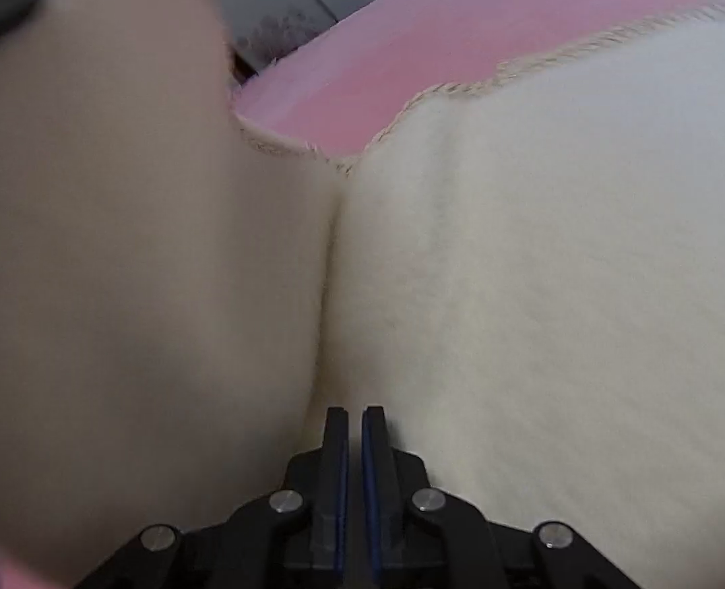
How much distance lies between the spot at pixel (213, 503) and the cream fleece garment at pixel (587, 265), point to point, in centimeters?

13.3 cm

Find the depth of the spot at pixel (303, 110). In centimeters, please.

59.2 cm

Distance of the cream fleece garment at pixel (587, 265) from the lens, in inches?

4.6 in

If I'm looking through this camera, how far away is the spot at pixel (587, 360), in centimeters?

10.0 cm

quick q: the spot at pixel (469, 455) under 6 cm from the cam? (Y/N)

N

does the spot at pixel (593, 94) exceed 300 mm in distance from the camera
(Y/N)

N

